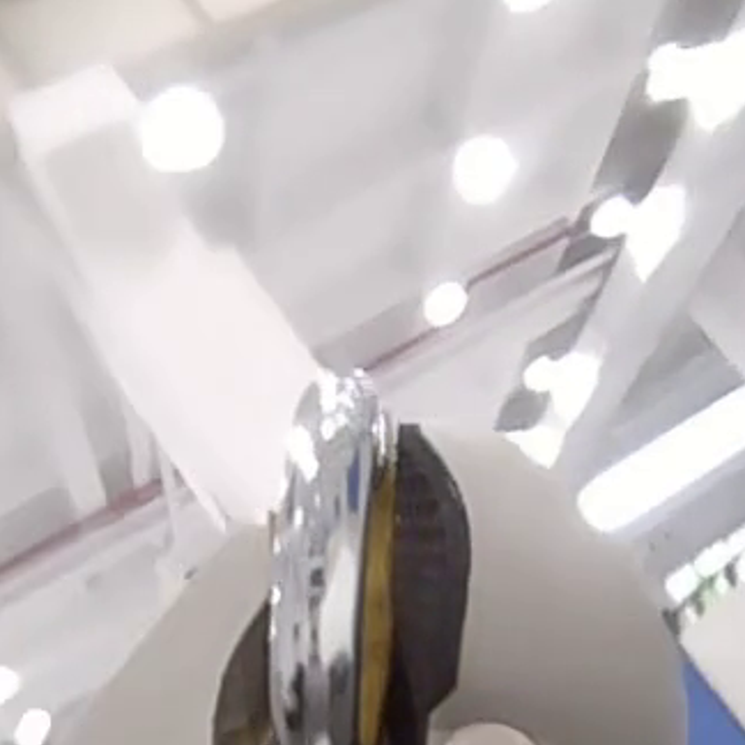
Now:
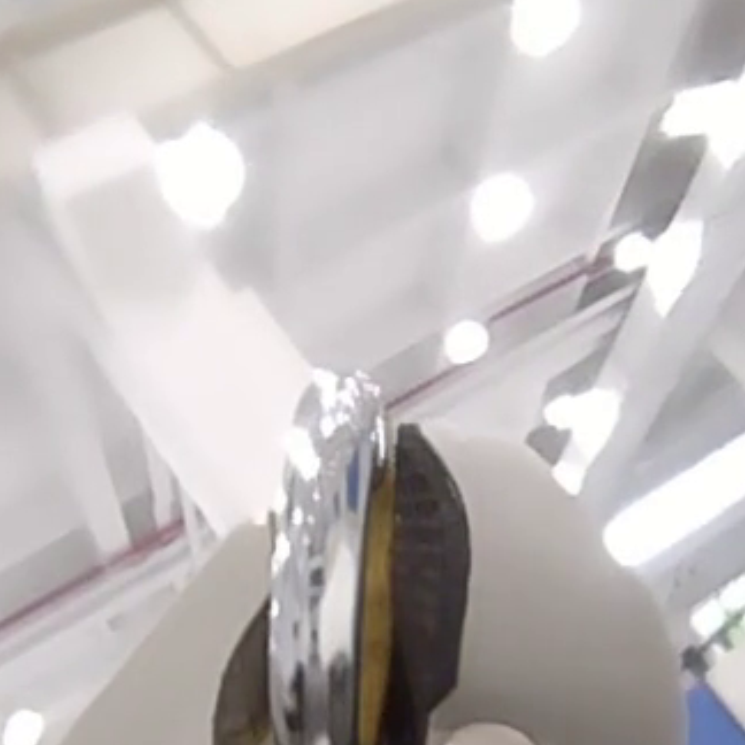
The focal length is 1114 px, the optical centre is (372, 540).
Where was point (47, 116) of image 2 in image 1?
[25, 67]
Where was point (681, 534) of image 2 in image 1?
[658, 499]
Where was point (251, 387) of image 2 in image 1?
[232, 347]
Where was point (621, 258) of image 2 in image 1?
[602, 223]
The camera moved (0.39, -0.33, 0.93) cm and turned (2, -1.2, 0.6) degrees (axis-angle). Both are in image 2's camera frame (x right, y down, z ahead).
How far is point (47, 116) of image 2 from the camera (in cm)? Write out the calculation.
In image 1: (25, 67)
Lens distortion: too large to triangulate
Estimated depth ~ 388.7 cm
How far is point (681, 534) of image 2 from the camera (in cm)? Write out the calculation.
In image 1: (658, 499)
Lens distortion: small
Corrected for the turn = (658, 499) rotated by (-2, 1.2, -0.6) degrees = (683, 535)
Parallax in x = 683 - 681 = 2 px, too small to triangulate
Estimated depth ~ 725.5 cm
